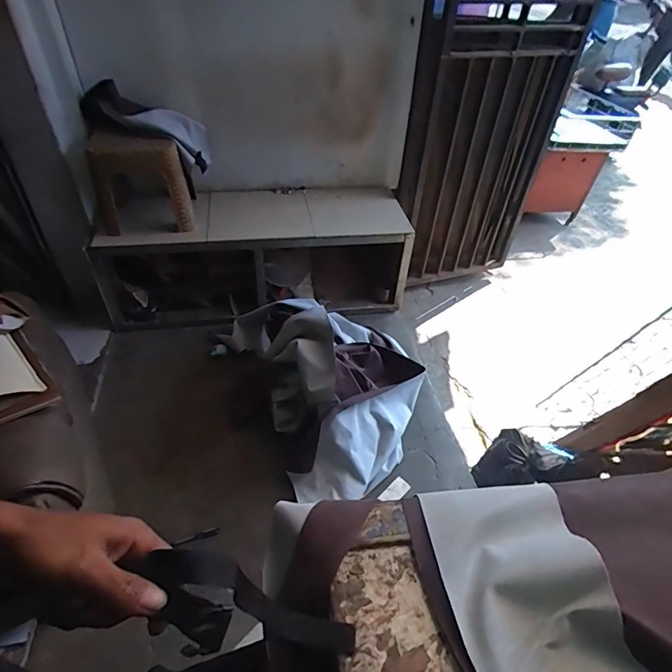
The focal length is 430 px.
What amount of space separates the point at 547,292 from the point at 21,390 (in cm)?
247.9

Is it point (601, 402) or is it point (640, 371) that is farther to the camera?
point (601, 402)

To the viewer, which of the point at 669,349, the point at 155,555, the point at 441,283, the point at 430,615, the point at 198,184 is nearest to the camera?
the point at 155,555

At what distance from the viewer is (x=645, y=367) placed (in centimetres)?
128.4

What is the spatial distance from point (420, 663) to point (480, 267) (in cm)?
212.8

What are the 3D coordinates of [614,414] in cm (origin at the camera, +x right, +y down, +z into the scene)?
(83.4, 23.3, 130.0)

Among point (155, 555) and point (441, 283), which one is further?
point (441, 283)

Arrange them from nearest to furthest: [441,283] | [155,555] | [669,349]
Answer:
[155,555], [669,349], [441,283]

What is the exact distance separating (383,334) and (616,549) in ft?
3.846

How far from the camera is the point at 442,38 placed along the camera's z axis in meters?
1.571

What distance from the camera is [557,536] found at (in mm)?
509

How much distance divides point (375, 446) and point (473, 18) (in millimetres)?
1571

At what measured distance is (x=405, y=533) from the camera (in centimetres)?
51.9

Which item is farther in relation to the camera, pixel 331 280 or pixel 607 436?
pixel 331 280

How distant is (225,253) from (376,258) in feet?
1.949

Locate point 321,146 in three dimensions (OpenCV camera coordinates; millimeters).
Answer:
(-63, -796, 1825)

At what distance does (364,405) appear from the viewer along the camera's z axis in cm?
133.4

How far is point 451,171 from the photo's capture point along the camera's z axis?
6.453ft

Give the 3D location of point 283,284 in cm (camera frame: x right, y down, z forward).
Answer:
(-22.0, -21.8, 182.4)

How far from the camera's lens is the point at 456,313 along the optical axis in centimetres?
218.4

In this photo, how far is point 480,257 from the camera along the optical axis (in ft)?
7.541

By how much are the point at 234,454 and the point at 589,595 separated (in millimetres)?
1111

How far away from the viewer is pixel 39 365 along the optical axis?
3.256 feet
